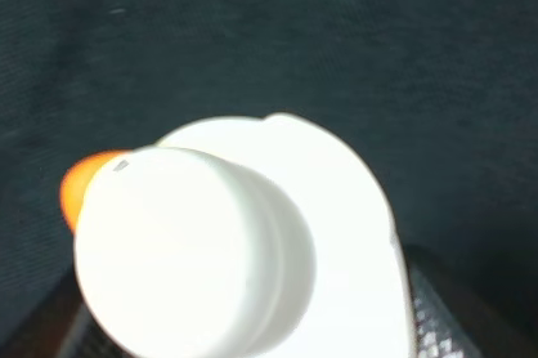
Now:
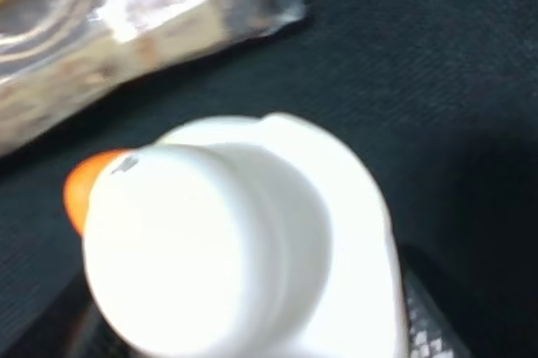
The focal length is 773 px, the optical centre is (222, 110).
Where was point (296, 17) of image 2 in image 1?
out of view
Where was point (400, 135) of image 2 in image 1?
out of view
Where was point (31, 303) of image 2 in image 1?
[492, 52]
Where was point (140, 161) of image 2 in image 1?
moved
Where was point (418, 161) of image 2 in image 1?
out of view
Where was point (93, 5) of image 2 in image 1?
out of view
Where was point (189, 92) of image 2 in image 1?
out of view
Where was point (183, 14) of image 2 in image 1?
out of view
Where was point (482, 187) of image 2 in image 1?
out of view
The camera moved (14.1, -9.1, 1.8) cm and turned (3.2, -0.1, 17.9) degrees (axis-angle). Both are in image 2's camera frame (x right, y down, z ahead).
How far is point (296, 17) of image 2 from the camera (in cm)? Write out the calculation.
In image 1: out of view, so can't triangulate
Depth ≈ 21.8 cm
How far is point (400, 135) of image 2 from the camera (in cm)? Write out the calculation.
In image 1: out of view, so can't triangulate
Depth ≈ 22.7 cm
